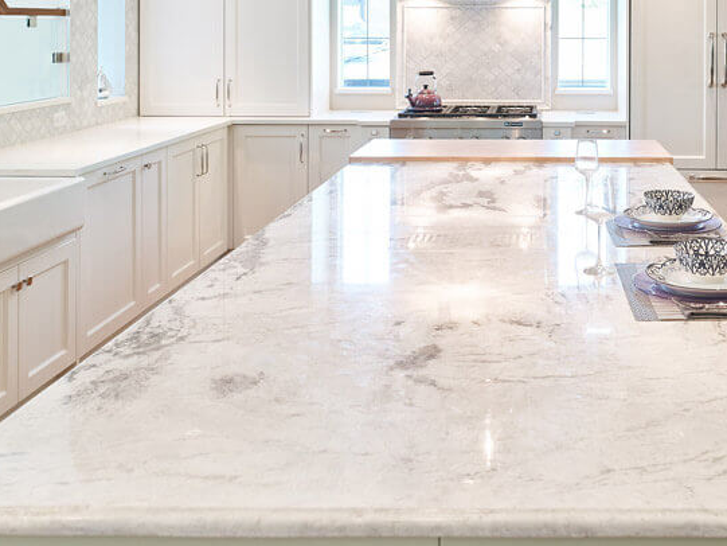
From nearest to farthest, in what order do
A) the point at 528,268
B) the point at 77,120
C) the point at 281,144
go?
the point at 528,268 < the point at 77,120 < the point at 281,144

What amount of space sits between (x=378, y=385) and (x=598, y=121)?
490cm

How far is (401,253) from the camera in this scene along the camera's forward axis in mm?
2248

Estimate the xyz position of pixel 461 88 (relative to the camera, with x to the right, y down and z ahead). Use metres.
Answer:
(0.62, -1.16, 6.86)

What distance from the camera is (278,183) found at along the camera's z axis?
6363 mm

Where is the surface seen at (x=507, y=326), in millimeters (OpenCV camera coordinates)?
(218, 81, 1650)

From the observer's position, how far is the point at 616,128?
598cm

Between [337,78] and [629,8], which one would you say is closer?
[629,8]

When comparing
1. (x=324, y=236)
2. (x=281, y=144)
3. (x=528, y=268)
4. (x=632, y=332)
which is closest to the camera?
(x=632, y=332)

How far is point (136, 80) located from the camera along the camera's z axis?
6.36m

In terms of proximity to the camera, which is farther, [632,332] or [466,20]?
[466,20]

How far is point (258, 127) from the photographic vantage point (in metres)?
6.37

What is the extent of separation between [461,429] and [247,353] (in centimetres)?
44

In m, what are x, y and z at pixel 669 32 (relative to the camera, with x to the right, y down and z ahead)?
(1.65, -1.30, 5.78)

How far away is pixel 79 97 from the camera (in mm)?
5374

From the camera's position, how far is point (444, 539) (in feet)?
3.36

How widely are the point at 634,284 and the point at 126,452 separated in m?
1.04

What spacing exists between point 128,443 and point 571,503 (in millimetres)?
487

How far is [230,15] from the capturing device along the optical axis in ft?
20.9

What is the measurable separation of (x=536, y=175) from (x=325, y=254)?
56.8 inches

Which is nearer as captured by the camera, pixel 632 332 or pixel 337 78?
pixel 632 332

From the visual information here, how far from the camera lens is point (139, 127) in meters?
5.76

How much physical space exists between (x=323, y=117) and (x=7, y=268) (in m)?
3.18
